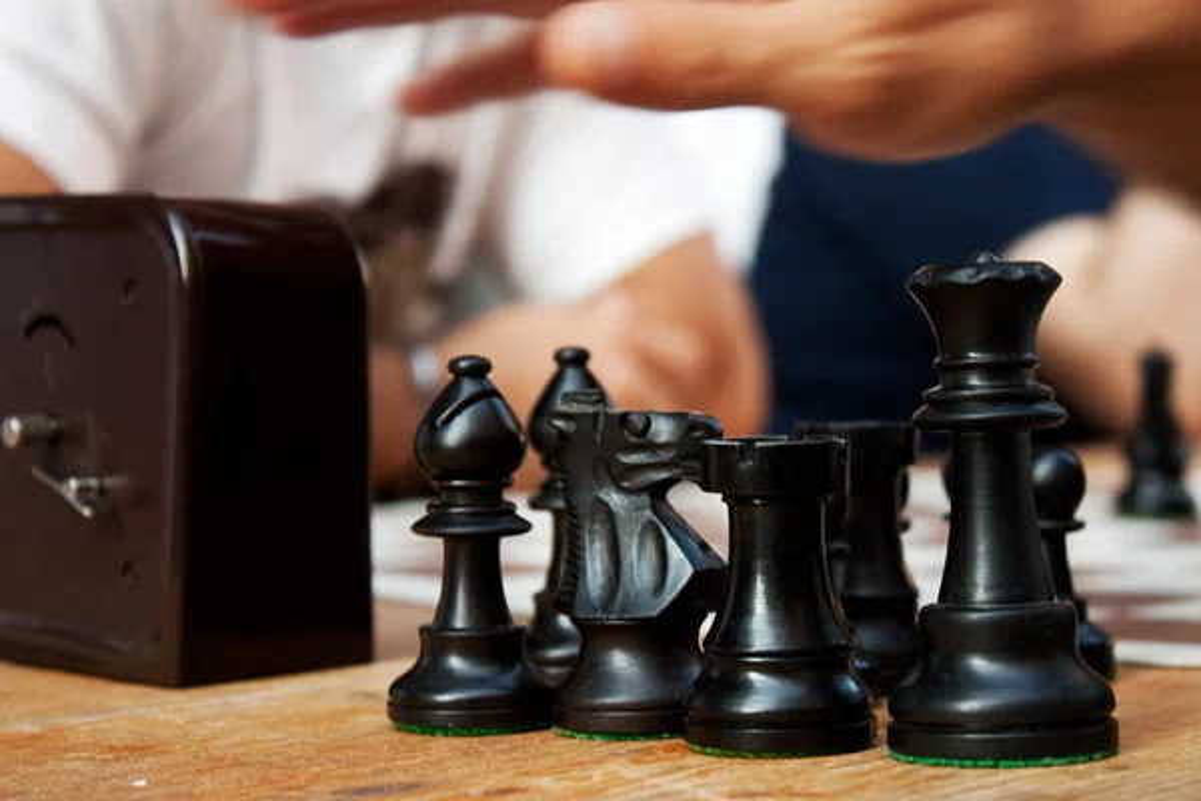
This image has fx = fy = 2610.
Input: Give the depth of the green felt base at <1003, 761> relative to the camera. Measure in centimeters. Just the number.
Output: 39.4
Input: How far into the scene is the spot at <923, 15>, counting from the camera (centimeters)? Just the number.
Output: 46.4
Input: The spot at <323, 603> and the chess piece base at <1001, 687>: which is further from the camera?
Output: spot at <323, 603>
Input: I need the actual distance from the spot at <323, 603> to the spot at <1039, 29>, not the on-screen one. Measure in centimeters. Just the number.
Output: 18.2
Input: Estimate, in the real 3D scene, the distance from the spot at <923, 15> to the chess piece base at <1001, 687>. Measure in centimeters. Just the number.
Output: 13.1
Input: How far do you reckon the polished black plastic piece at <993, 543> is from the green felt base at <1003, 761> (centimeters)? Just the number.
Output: 3.5
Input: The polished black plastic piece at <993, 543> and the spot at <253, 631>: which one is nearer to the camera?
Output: polished black plastic piece at <993, 543>
